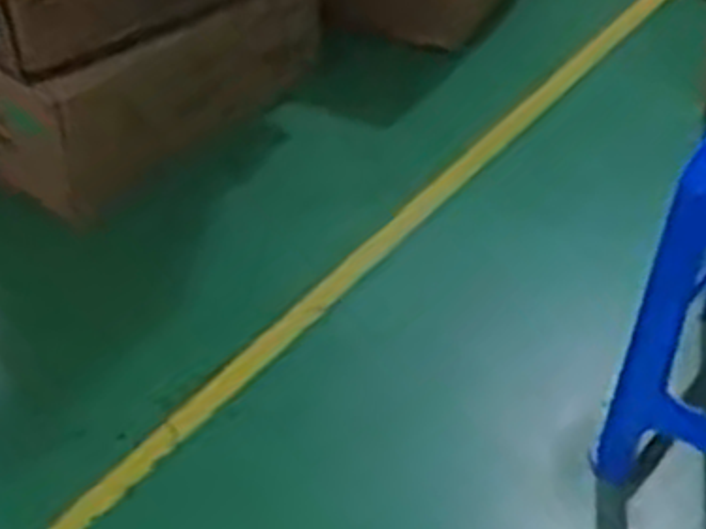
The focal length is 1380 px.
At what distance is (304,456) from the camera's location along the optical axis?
1636mm

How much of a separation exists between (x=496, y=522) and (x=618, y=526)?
0.453 feet

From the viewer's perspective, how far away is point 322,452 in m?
1.639

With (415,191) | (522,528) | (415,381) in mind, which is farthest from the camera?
(415,191)

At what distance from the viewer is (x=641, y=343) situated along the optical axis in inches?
59.10

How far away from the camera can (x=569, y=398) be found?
1643 millimetres

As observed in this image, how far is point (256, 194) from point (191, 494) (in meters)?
0.513

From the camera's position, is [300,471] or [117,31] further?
[117,31]

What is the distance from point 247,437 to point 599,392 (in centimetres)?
42.3

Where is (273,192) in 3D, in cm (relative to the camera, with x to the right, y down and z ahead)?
(-10.9, -9.9, 195.1)

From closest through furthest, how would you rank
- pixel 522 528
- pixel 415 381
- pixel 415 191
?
pixel 522 528 → pixel 415 381 → pixel 415 191

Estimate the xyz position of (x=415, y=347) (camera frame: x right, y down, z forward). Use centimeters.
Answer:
(7.8, 10.4, 173.2)

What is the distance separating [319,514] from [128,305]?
42.8cm

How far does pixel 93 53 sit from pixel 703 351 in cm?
86.7

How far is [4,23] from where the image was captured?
68.37 inches

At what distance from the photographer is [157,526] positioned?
1567 mm

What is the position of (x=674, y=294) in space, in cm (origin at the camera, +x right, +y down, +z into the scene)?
(34.7, 3.3, 146.8)

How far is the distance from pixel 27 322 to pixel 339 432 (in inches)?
18.49

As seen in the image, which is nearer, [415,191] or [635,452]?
[635,452]

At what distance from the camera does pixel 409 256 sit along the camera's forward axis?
1.847 meters

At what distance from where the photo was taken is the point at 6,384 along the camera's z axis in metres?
1.791

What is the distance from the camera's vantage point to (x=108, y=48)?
182.4 centimetres
